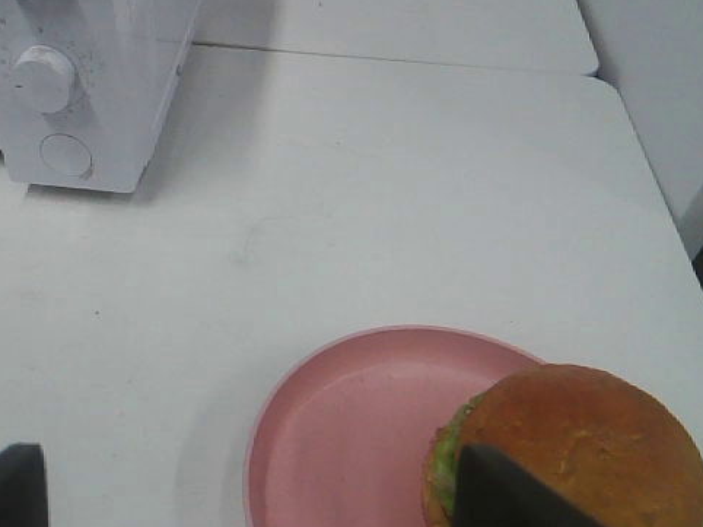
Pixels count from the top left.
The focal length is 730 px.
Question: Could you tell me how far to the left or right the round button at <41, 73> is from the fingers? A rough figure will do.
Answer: Left by 12 cm

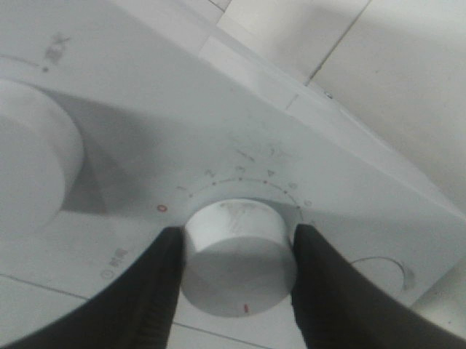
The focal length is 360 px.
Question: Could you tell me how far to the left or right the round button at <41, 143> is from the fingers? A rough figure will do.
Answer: Left by 4 cm

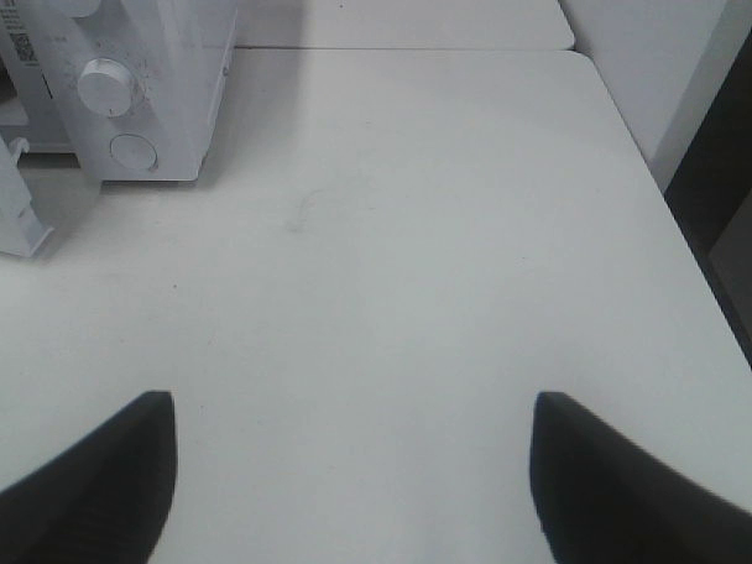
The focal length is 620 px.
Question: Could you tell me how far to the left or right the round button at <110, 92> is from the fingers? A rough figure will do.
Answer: Left by 16 cm

